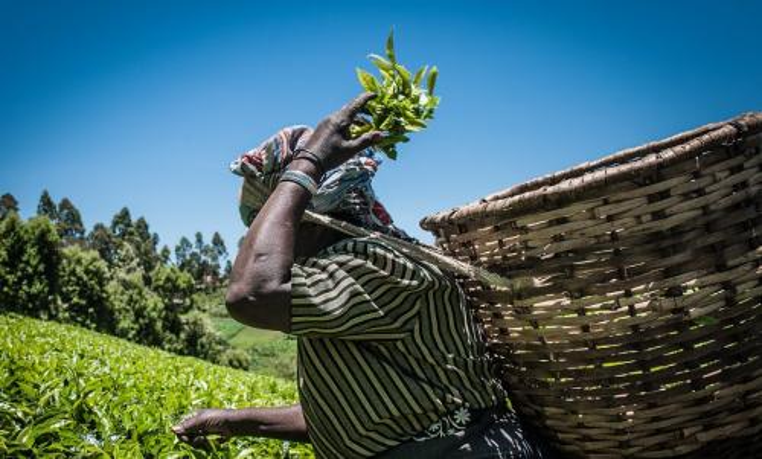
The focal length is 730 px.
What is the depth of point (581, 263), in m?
0.980
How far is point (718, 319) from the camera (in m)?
0.952
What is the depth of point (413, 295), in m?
1.125
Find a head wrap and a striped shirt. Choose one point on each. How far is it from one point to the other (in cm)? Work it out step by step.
Head wrap: at (329, 192), depth ~ 118.9 cm
Striped shirt: at (381, 348), depth ~ 112.2 cm
Offset across the image ~ 25.7 cm
Depth offset = 118.9 - 112.2 = 6.7 cm
Total distance = sqrt(offset across the image**2 + depth offset**2) = sqrt(25.7**2 + 6.7**2) = 26.6 cm
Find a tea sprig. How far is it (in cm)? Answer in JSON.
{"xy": [397, 99], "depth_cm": 132.6}
